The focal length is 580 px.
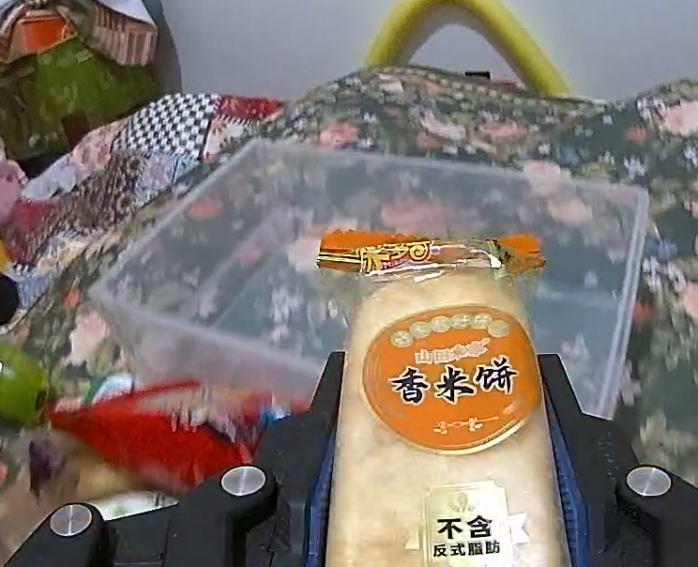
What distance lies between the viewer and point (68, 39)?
4.562 ft

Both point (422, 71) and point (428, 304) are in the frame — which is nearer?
point (428, 304)

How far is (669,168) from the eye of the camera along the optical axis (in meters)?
0.446

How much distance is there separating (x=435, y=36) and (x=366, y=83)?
792mm

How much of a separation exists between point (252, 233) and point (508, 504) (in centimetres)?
32.9

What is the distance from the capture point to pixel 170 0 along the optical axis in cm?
158.5

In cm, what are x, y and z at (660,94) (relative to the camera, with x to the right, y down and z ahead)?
(31.8, -19.4, 51.6)

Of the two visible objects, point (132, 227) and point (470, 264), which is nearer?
point (470, 264)

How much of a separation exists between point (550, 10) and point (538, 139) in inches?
34.88

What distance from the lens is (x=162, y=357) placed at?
11.51 inches

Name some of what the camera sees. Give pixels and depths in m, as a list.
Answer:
- red bag (146, 427): 0.194 m
- green jelly cup (9, 385): 0.330 m
- orange rice cracker pack (447, 454): 0.085 m

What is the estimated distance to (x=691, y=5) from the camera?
1.082m

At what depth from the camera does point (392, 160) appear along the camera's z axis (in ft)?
1.095

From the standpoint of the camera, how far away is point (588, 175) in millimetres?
464

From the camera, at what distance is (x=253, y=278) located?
39.2cm

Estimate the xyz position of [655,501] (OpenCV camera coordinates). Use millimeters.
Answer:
(41, 32, 69)

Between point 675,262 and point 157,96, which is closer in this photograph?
point 675,262

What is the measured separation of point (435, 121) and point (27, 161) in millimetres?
1480
